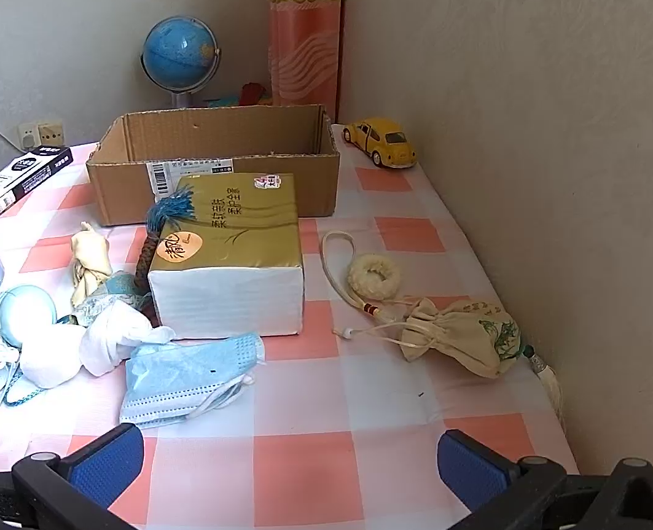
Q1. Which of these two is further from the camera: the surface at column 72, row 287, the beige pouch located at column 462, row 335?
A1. surface at column 72, row 287

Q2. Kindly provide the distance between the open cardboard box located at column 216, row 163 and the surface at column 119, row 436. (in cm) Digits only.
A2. 30.6

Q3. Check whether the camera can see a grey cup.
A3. no

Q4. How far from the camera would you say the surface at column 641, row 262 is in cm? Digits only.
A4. 20.9

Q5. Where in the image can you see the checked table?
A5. column 308, row 456

